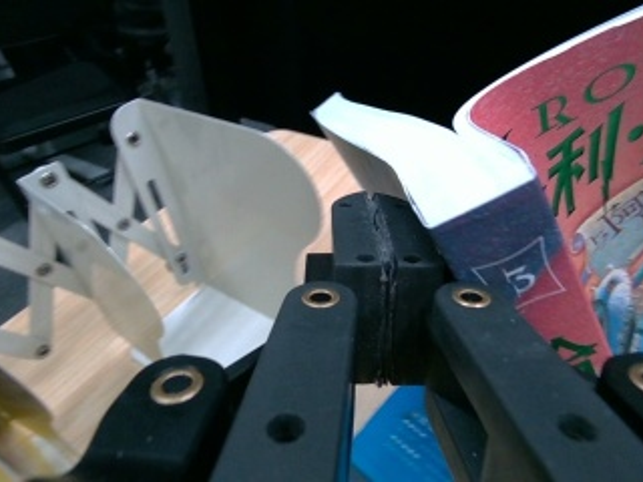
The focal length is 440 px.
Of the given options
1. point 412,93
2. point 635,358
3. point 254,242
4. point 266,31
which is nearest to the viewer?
point 635,358

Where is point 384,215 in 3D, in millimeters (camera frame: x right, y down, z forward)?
(15, -6, 104)

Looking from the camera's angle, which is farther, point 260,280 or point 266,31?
point 266,31

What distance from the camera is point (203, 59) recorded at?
129.0 centimetres

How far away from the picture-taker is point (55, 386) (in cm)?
32.3

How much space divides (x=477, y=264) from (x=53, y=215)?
23.8 cm

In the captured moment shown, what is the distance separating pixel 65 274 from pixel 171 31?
1200mm

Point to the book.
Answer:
(637, 199)

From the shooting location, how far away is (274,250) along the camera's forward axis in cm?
29.0

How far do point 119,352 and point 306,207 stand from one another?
20.4 centimetres

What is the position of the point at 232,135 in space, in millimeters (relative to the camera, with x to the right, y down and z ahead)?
(-49, -59, 245)

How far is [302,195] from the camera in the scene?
0.793ft

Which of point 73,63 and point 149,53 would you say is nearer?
point 73,63

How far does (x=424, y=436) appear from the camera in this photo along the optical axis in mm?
241

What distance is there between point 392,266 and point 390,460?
0.619 ft

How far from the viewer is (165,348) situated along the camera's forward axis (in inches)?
13.33

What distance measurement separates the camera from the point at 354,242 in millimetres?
94

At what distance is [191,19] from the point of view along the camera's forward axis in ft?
3.96
